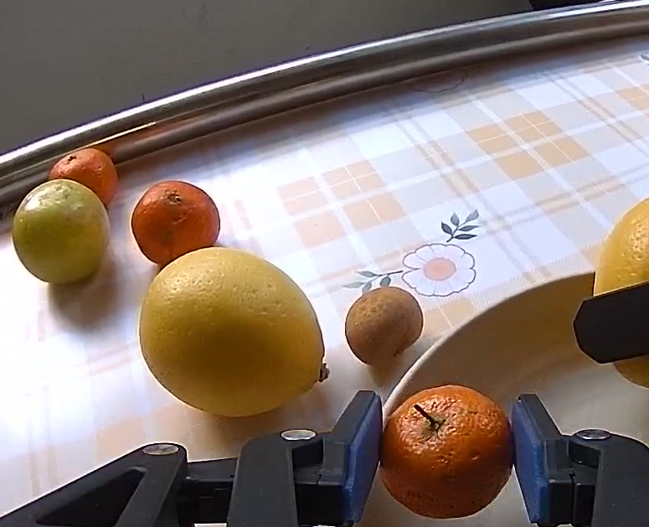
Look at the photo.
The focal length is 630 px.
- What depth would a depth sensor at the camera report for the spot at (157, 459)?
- I'd say 3.9 inches.
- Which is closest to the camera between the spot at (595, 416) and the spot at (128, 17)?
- It looks like the spot at (595, 416) is nearer.
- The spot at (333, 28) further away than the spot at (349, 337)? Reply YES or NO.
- YES
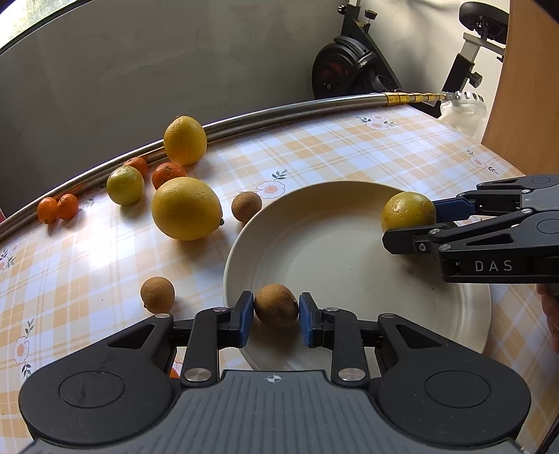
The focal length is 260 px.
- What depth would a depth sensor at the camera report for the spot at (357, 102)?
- I'd say 16.5 inches.
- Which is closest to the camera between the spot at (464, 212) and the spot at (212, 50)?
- It looks like the spot at (464, 212) is nearer.
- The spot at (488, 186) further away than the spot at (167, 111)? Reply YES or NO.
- NO
